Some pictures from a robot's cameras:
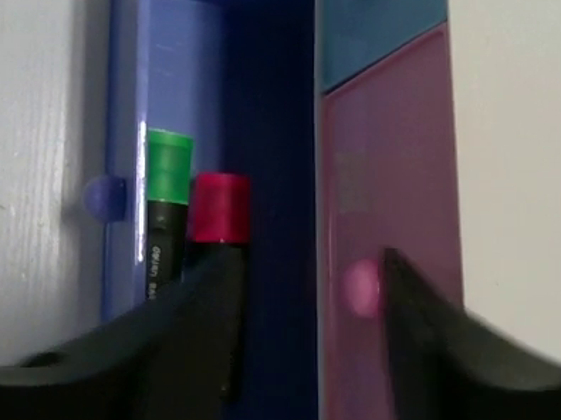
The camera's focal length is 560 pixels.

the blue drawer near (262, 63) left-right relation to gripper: Left
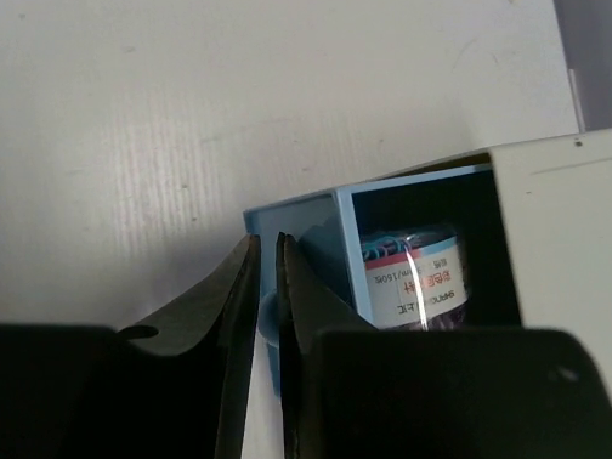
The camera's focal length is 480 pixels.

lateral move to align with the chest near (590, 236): Right by 9.9 cm
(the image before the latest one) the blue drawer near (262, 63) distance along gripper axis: 16.4 cm
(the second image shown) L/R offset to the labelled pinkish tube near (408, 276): Right by 4.1 cm
